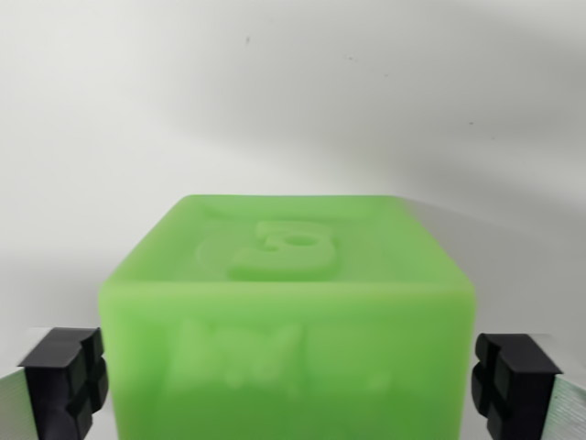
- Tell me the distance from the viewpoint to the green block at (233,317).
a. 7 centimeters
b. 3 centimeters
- a. 7 centimeters
